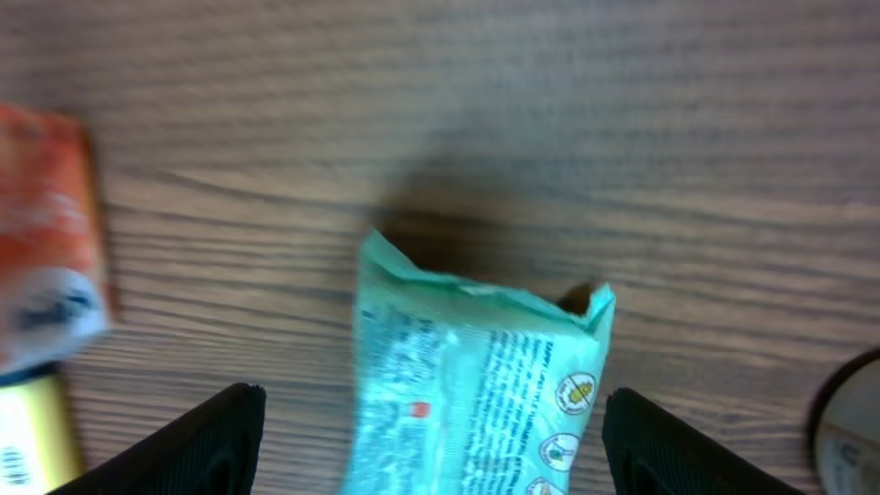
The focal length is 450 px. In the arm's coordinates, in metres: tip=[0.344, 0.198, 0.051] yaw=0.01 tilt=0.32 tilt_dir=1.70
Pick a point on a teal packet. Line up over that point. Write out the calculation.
Teal packet: pixel (481, 362)
Where the gripper would land: (439, 371)
Error right in the image ≈ 0.011 m
Error up in the image ≈ 0.003 m
Image right, in the arm's axes = (cos(yaw), sin(yaw)) = (cos(0.01), sin(0.01)) = (1.000, 0.010)
Image up, in the arm's axes = (-sin(yaw), cos(yaw)) = (-0.010, 1.000)
Move = error right * image right + error up * image up = 0.011 * (1.000, 0.010) + 0.003 * (-0.010, 1.000) = (0.011, 0.003) m
Goal = tip + move = (0.344, 0.198) + (0.011, 0.003) = (0.355, 0.201) m
Distance to move = sqrt(0.011^2 + 0.003^2) = 0.011 m
Lined up to begin with (within 0.02 m)? 0.011 < 0.02, so yes
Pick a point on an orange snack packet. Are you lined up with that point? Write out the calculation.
Orange snack packet: pixel (52, 267)
Where the gripper would land: (439, 371)
Error right in the image ≈ -0.124 m
Error up in the image ≈ 0.022 m
Image right, in the arm's axes = (cos(yaw), sin(yaw)) = (cos(0.01), sin(0.01)) = (1.000, 0.010)
Image up, in the arm's axes = (-sin(yaw), cos(yaw)) = (-0.010, 1.000)
Move = error right * image right + error up * image up = -0.124 * (1.000, 0.010) + 0.022 * (-0.010, 1.000) = (-0.124, 0.021) m
Goal = tip + move = (0.344, 0.198) + (-0.124, 0.021) = (0.220, 0.219) m
Distance to move = sqrt((-0.124)^2 + 0.021^2) = 0.126 m
Lined up (within 0.02 m)? 0.126 >= 0.02, so no
